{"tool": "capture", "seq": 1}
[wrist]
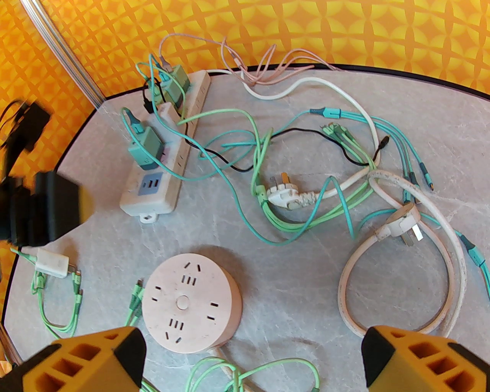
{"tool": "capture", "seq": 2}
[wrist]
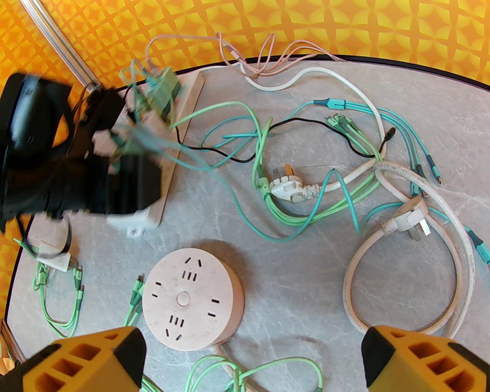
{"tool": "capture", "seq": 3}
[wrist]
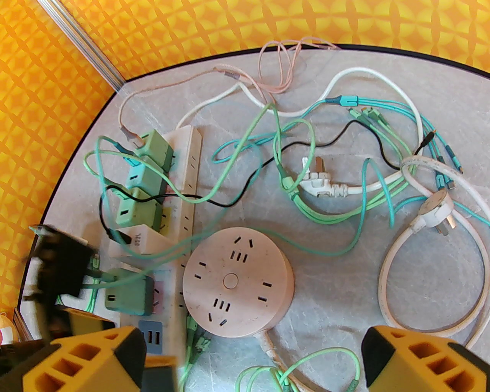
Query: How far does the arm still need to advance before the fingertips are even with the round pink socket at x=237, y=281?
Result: 10.2 centimeters
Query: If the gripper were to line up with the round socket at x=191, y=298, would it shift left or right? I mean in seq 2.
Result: left
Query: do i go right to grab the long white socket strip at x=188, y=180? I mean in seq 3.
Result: no
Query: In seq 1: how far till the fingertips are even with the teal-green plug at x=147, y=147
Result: 24.7 centimeters
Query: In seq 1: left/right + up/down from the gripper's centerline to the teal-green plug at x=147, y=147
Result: 12.6 centimeters to the left, 1.5 centimeters up
